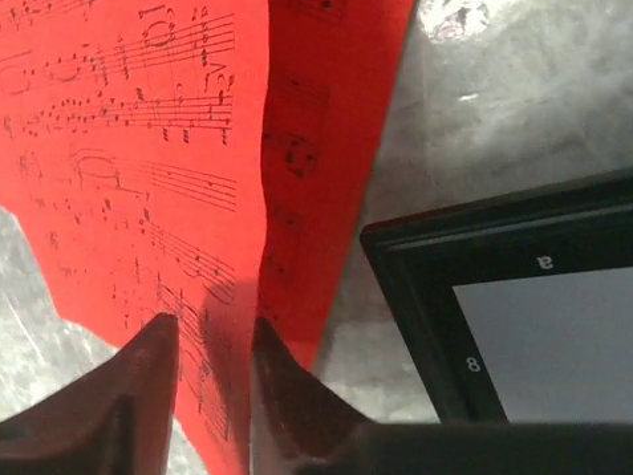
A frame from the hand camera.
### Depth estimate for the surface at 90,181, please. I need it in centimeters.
21.3 cm

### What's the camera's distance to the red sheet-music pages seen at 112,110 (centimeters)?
18.3 cm

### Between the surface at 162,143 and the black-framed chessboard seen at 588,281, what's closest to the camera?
the black-framed chessboard seen at 588,281

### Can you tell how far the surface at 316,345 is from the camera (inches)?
7.1 in

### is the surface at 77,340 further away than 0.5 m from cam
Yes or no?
no

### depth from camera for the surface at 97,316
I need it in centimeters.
25.7 cm

